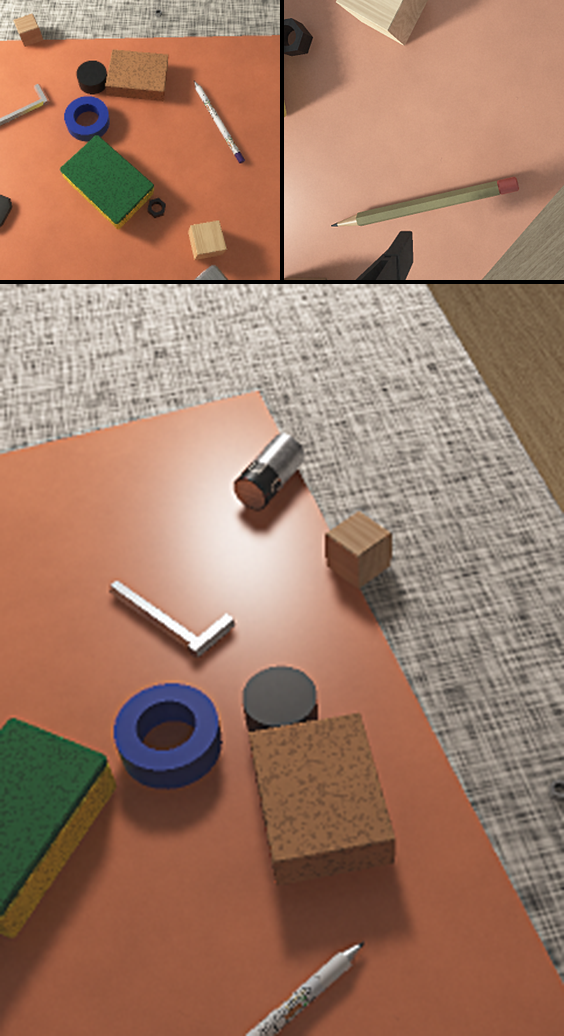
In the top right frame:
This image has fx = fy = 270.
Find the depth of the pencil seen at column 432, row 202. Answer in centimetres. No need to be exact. Maybe 18 cm.
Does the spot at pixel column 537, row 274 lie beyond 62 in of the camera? No.
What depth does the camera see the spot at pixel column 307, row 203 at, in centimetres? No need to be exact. That's 20 cm.
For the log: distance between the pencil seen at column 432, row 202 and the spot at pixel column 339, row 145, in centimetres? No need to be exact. That's roughly 7 cm.
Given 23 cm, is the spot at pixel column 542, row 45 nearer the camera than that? Yes.
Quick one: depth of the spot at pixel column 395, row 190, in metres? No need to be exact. Somewhere near 0.19 m.
